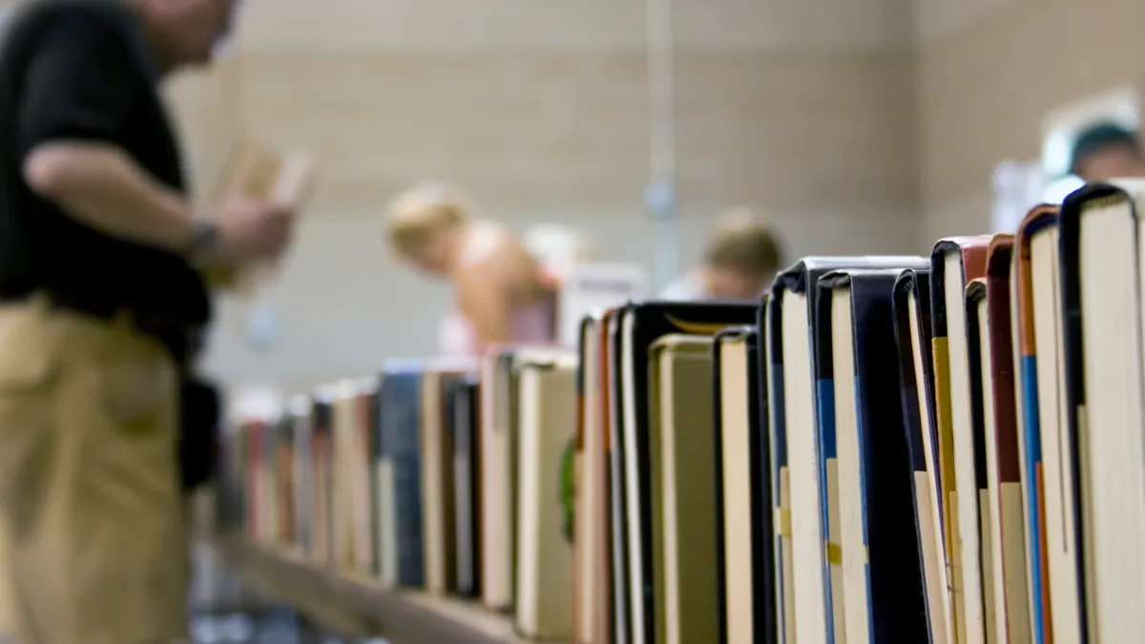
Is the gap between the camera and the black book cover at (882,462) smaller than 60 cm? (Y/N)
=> N
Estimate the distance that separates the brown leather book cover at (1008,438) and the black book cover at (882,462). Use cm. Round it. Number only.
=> 10
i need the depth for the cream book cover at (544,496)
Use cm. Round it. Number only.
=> 162
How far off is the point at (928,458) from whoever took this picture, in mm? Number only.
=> 1137
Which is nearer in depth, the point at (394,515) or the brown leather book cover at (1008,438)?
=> brown leather book cover at (1008,438)
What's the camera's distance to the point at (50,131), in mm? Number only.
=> 1849
